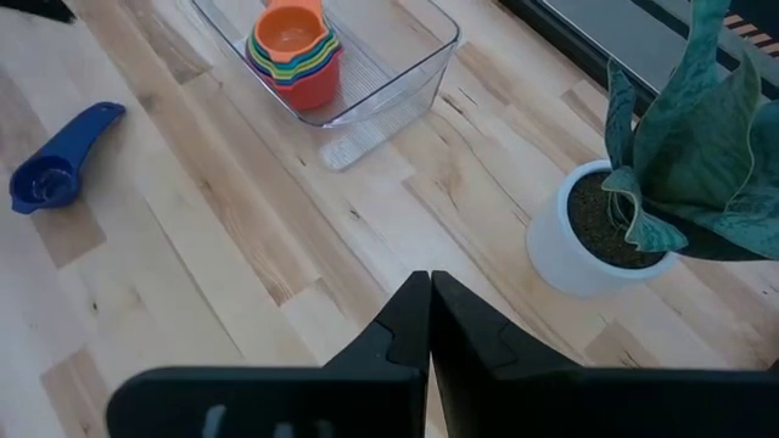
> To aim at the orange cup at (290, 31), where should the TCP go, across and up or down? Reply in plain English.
It needs 11 centimetres to the left and 9 centimetres up.
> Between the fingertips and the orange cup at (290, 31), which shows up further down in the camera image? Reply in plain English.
In the camera image, the fingertips appear further down.
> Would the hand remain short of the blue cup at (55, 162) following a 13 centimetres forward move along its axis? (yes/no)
yes
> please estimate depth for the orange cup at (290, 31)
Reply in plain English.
That's 36 centimetres.
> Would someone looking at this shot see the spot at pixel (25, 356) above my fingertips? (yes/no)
No.
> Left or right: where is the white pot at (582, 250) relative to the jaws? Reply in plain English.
Right, judging by the image.
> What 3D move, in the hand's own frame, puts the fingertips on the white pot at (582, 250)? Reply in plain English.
The hand-frame displacement from the fingertips to the white pot at (582, 250) is 12 centimetres to the right, 6 centimetres down and 16 centimetres forward.
